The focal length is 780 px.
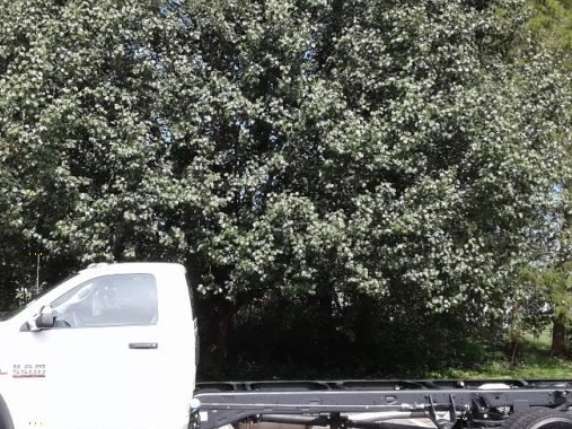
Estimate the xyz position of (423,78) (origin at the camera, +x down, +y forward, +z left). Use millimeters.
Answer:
(-2119, 12213, -2141)

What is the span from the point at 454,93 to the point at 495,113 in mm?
724

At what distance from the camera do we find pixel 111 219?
11.4 meters

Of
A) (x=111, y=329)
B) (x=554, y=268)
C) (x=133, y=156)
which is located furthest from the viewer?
(x=554, y=268)

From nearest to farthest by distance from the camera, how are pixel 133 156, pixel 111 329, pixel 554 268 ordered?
pixel 111 329, pixel 133 156, pixel 554 268

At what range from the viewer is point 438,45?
499 inches

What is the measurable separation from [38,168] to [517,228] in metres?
7.91

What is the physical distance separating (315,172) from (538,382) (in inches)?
199

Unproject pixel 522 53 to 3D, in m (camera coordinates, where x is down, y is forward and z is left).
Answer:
(-3.16, 15.48, -4.65)

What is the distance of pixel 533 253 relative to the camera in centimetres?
1478

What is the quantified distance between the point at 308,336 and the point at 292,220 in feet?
22.0

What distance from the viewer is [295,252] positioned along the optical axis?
11.6 meters

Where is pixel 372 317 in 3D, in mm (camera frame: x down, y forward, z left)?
(2211, 16893, -1857)

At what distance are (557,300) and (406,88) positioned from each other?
29.1 feet

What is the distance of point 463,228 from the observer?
41.0ft

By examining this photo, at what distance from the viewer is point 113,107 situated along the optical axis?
11622 mm

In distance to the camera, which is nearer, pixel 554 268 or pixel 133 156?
pixel 133 156

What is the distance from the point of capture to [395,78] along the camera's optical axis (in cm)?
1202

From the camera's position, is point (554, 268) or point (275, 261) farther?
point (554, 268)

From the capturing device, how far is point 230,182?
12.0 metres

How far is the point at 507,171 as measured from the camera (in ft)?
39.7

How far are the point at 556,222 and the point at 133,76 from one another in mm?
8397

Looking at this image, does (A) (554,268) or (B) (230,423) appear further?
(A) (554,268)
